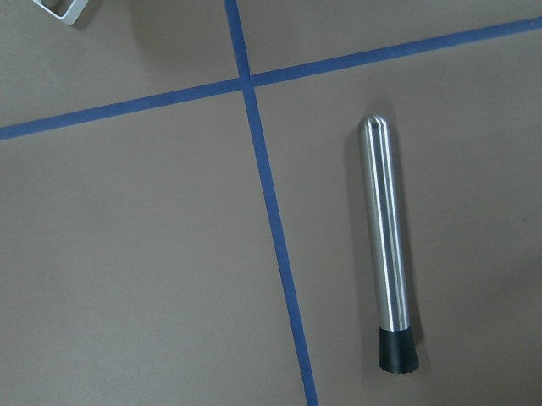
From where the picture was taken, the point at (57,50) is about 32 cm away.
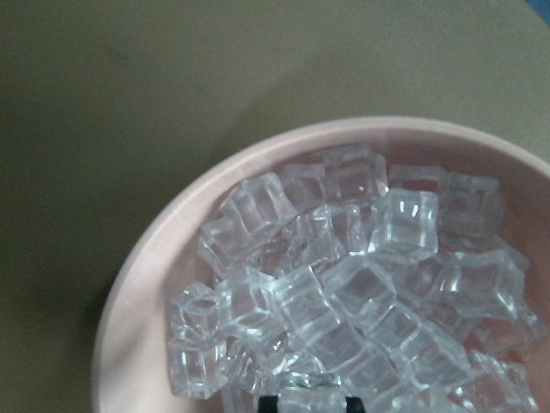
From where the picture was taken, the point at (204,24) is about 21 cm away.
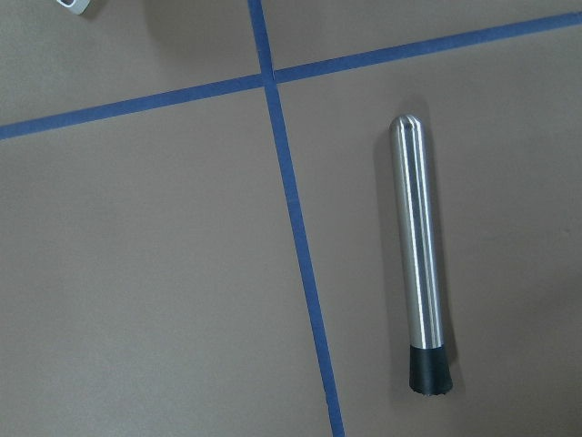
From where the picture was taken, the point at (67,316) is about 34 cm away.
